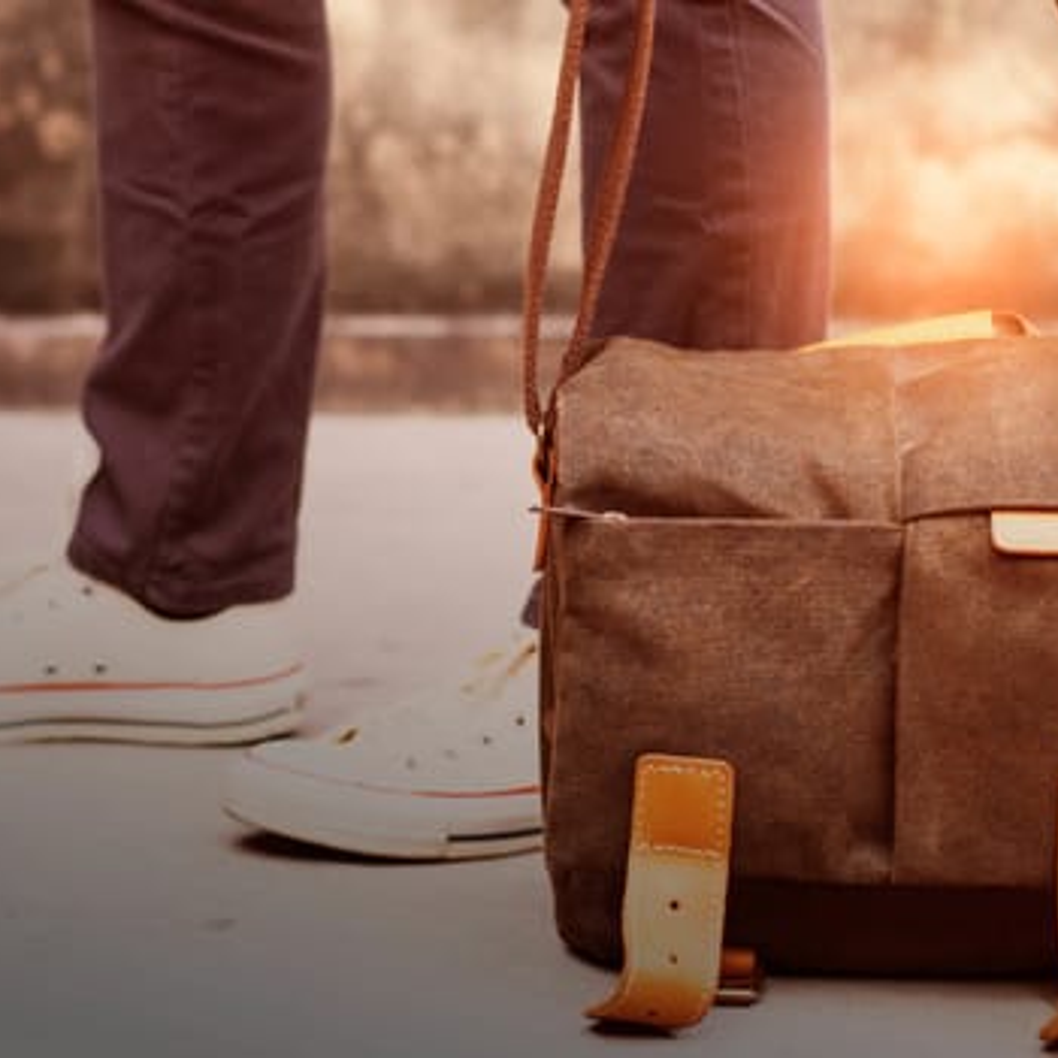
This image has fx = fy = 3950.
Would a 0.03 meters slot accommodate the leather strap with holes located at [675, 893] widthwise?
No
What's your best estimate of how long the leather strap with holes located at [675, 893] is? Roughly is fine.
Roughly 0.1 meters
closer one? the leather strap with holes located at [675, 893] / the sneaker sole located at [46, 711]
The leather strap with holes
